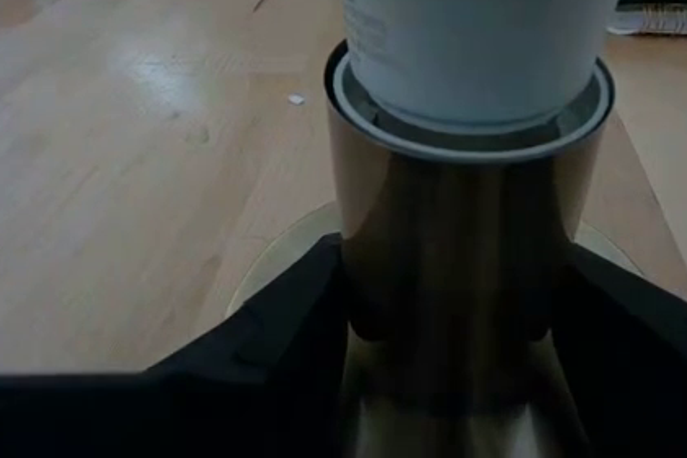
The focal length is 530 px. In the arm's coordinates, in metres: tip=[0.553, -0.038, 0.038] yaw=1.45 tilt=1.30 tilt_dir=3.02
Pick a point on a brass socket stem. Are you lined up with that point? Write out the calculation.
Brass socket stem: at (460, 281)
Going straight down, the gripper lands at: (443, 352)
Error right in the image ≈ -0.001 m
Error up in the image ≈ -0.025 m, after correcting for the viewing angle (in raw pixels, the point is above the landing spot)
Image right, in the arm's axes = (cos(yaw), sin(yaw)) = (cos(1.45), sin(1.45)) = (0.121, 0.993)
Image up, in the arm's axes = (-sin(yaw), cos(yaw)) = (-0.993, 0.121)
Move = error right × image right + error up × image up = -0.001 × (0.121, 0.993) + (-0.025) × (-0.993, 0.121) = (0.025, -0.004) m
Goal = tip + move = (0.553, -0.038) + (0.025, -0.004) = (0.578, -0.042) m
Distance to move = √(0.025² + (-0.004)²) = 0.025 m
Lined up (within 0.02 m)? 0.025 ≥ 0.02, so no
